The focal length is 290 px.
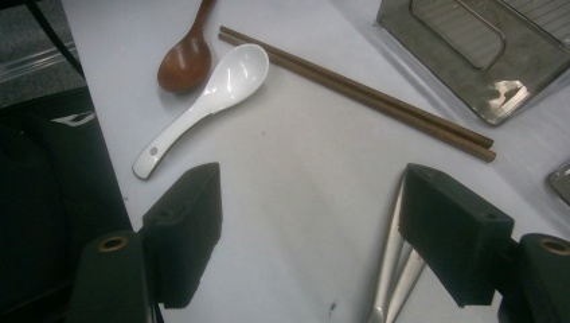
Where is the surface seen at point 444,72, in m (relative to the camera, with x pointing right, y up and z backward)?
(0.132, 0.074, -0.240)

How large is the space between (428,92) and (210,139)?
0.184 meters

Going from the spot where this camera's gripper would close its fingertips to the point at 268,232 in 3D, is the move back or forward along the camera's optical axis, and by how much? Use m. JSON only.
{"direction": "forward", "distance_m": 0.079}

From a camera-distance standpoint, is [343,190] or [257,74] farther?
[257,74]

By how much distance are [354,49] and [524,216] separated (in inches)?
7.32

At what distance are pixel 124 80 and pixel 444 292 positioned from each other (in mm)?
285

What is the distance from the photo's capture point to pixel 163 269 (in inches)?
2.61

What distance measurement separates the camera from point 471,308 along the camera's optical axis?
17.2cm

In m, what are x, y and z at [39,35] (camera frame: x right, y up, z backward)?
(-0.958, 0.493, -1.135)

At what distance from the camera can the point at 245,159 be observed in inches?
8.44

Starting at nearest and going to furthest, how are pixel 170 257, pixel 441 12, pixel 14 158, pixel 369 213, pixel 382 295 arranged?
pixel 170 257 < pixel 382 295 < pixel 369 213 < pixel 441 12 < pixel 14 158

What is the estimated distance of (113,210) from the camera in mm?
254

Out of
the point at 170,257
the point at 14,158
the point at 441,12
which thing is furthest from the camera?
the point at 14,158

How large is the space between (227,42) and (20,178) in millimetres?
207

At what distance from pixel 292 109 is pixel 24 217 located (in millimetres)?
219

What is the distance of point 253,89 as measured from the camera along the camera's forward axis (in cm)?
22.7

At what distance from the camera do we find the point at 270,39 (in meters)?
0.271

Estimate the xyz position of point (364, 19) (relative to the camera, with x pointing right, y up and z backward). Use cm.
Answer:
(7.9, 14.0, -28.6)

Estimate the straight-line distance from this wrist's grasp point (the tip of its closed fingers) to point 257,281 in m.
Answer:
0.096

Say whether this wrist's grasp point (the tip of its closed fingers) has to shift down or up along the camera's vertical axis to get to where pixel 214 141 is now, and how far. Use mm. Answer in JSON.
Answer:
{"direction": "up", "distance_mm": 22}

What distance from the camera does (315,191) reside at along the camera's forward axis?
204 millimetres

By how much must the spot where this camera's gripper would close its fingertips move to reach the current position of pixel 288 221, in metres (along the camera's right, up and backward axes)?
(-0.006, -0.033, -0.082)

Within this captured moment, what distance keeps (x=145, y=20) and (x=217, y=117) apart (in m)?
0.138

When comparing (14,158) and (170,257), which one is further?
(14,158)

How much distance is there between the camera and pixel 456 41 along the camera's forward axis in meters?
0.218

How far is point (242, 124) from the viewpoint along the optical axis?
0.749 feet

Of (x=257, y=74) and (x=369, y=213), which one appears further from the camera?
(x=257, y=74)
